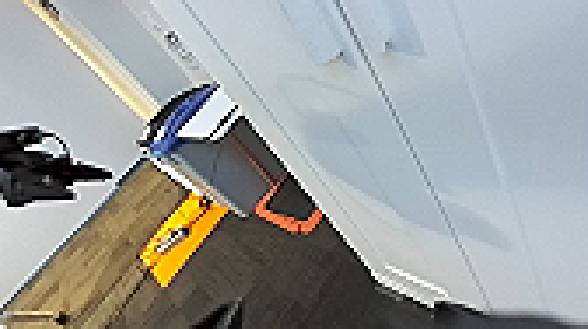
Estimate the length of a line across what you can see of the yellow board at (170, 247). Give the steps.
Real span ≈ 49.7 cm
Endpoints: (151, 271), (202, 209)
Span in pixels = √((202 - 151)² + (271 - 209)²) = 80 px
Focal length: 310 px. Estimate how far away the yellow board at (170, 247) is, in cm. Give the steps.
Distance from the camera = focal length × real span / span in pixels = 310 × 49.7 / 80 = 192.6 cm
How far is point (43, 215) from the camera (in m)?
1.876
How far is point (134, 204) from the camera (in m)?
2.758
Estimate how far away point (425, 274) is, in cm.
79.5
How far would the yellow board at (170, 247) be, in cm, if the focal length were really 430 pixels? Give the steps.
Distance from the camera = focal length × real span / span in pixels = 430 × 49.7 / 80 = 267.1 cm
